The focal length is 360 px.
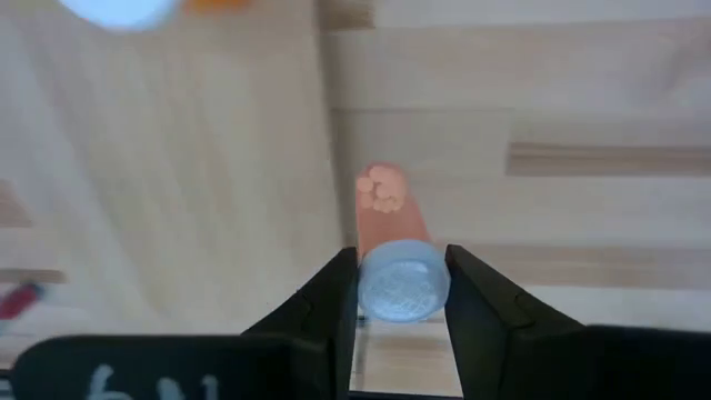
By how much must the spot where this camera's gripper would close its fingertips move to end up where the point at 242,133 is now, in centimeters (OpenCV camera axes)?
(-6.8, -5.2, 7.1)

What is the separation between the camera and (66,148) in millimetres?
194

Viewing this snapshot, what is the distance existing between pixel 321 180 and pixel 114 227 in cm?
13.5

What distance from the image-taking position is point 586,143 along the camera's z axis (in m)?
0.21

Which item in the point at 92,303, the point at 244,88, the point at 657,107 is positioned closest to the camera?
the point at 244,88

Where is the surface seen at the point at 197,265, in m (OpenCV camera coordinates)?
(-0.102, 0.040, 0.228)

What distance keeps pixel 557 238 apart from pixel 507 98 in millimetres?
107

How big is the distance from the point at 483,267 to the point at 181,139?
16.3cm

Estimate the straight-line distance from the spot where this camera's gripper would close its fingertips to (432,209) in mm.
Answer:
141

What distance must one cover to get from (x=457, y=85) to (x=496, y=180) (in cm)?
6.7

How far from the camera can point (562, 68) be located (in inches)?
7.57

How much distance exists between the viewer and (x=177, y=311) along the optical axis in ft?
0.83

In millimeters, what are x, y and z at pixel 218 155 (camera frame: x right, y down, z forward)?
(-73, -24, 188)

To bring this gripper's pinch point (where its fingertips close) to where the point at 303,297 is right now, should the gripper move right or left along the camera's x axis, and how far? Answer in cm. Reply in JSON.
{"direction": "left", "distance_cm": 2.1}

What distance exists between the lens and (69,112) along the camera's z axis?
0.18 m

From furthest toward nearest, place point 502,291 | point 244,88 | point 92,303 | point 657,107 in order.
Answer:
point 92,303
point 657,107
point 244,88
point 502,291

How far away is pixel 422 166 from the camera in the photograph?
0.23 metres

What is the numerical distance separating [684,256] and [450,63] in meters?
0.21

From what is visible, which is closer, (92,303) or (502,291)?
(502,291)

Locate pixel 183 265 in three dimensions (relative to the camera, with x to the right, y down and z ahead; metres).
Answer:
(-0.111, 0.040, 0.229)

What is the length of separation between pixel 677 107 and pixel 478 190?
11.4 centimetres

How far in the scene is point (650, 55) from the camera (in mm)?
185

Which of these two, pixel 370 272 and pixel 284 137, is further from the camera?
pixel 284 137

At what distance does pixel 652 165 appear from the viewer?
21.4 cm

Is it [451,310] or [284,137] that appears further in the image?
[284,137]

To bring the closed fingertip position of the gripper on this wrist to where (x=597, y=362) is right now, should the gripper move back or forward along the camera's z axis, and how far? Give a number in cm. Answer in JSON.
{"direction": "back", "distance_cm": 6.7}

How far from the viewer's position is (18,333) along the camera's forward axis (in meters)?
0.35
